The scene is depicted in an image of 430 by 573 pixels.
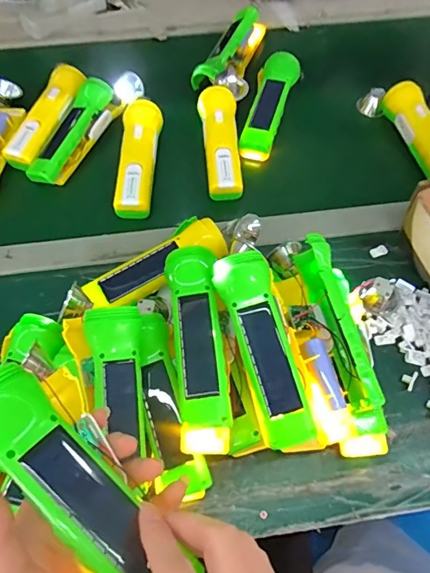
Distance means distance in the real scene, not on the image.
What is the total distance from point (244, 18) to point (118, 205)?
0.395 m

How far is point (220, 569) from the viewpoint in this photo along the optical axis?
0.673ft

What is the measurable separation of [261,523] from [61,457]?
7.95 inches

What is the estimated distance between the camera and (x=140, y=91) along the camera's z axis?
0.653 metres

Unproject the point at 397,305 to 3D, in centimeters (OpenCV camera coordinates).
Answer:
(20.0, 2.1, 48.3)

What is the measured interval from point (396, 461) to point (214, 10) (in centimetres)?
78.1

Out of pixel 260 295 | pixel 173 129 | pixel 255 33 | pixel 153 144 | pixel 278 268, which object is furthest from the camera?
pixel 255 33

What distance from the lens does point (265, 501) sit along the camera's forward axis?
0.398 m

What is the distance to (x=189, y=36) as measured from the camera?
0.750m

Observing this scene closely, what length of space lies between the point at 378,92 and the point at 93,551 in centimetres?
65.4

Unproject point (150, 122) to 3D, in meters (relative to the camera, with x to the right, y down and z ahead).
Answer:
(-0.085, -0.218, 0.584)

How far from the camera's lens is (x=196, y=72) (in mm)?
655

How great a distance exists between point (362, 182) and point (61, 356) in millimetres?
530

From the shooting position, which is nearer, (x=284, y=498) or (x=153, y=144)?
(x=284, y=498)

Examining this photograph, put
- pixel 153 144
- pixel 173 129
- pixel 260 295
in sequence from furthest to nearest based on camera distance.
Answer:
pixel 173 129 → pixel 153 144 → pixel 260 295

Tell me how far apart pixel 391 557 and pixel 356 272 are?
1.803 ft

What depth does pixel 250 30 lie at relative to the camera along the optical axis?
0.715 metres

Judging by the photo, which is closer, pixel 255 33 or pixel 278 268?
pixel 278 268

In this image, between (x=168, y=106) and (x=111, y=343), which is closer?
(x=111, y=343)

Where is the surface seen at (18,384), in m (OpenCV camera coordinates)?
(-0.110, 0.055, 0.246)

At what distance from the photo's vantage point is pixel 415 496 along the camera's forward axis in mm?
402

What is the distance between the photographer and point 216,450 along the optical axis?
381 mm

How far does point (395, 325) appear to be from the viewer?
47.3 centimetres
